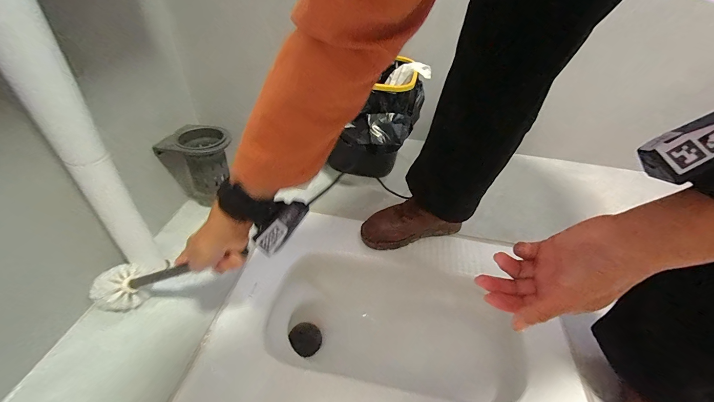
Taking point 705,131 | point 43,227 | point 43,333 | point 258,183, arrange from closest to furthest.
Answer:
point 705,131, point 258,183, point 43,227, point 43,333

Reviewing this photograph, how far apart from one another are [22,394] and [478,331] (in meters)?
0.70

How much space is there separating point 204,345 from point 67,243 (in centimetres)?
25.5

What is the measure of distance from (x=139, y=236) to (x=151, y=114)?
23.6 cm

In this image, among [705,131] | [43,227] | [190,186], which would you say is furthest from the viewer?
[190,186]

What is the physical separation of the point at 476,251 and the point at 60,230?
0.73m

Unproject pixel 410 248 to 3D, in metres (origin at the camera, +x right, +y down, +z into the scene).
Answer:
(0.119, 0.107, 0.670)

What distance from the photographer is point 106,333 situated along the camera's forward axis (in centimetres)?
47.4

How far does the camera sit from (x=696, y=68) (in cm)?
69.8

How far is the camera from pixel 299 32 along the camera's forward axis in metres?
0.23

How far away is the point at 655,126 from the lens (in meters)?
0.76

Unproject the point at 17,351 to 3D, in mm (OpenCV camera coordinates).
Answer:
(-489, 216, 433)

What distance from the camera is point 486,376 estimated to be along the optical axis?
541mm

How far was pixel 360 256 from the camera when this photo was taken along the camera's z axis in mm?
666

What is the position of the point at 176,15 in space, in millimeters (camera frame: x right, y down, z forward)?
(-319, -329, 532)

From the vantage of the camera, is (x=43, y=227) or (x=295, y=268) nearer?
(x=43, y=227)

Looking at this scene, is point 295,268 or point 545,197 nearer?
point 295,268

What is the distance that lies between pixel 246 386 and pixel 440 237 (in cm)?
46.7

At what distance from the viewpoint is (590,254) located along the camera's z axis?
0.24 meters

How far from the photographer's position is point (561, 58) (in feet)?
1.43

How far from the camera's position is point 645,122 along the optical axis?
0.77 m

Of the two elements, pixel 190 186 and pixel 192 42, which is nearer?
pixel 192 42

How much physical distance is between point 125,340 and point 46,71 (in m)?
0.39
